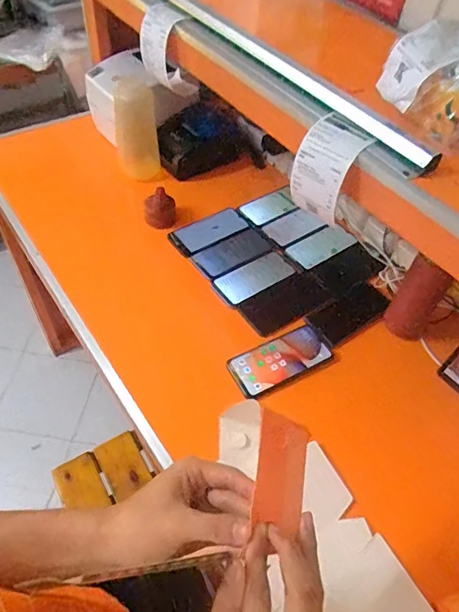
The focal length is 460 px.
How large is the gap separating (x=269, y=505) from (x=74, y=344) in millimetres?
1427

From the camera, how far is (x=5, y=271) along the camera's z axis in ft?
5.918

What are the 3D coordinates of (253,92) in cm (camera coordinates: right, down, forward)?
(4.9, -42.8, 90.4)

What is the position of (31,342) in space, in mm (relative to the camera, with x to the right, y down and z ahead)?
(-717, 134, 1659)

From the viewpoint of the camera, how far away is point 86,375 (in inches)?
59.68

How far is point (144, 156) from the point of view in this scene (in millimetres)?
1065

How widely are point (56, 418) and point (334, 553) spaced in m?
1.126

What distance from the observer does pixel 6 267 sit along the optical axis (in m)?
1.813

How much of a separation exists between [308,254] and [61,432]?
1.050m

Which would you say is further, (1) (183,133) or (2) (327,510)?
(1) (183,133)

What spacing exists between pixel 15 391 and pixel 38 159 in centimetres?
80.3

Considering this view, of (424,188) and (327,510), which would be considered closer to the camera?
(424,188)

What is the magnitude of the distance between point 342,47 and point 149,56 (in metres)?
0.378

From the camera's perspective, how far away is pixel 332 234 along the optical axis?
2.925 feet

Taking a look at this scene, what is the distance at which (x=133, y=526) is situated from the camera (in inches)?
13.59

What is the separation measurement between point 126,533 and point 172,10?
0.743m

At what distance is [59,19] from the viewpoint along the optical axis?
53.66 inches

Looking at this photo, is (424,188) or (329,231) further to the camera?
(329,231)

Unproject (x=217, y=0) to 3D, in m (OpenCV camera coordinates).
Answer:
(-0.031, -0.764, 1.122)

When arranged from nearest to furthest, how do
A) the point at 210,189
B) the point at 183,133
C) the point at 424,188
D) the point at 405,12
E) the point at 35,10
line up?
the point at 424,188 < the point at 405,12 < the point at 183,133 < the point at 210,189 < the point at 35,10

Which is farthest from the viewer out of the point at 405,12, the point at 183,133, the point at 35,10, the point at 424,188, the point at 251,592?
the point at 35,10

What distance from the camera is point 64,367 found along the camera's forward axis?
62.26 inches

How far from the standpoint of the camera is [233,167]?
1065 millimetres
